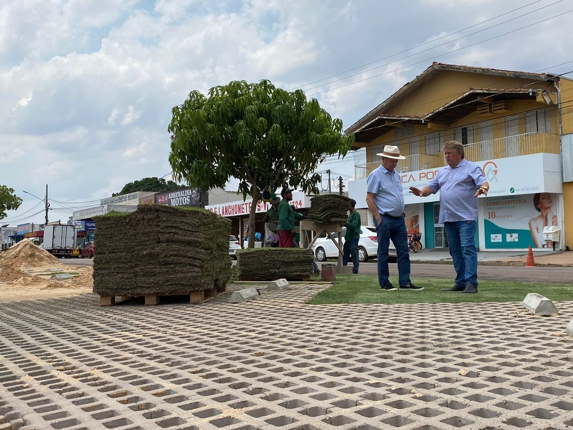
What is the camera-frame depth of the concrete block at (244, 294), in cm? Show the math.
Edges: (228, 300), (258, 291)
Actual span across the line of sight ≈ 36.1 cm
Span in the image = √((258 − 228)² + (300 − 291)²) = 31 px
Focal length ≈ 550 px
Depth = focal length × actual span ÷ span in the image = 550 × 36.1 ÷ 31 = 640.5 cm
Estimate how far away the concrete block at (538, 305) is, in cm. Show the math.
Edges: (524, 298), (557, 313)
Actual span across the line of sight ≈ 29.9 cm
Span in the image = √((557 − 524)² + (313 − 298)²) = 36 px
Depth = focal length × actual span ÷ span in the image = 550 × 29.9 ÷ 36 = 456.8 cm
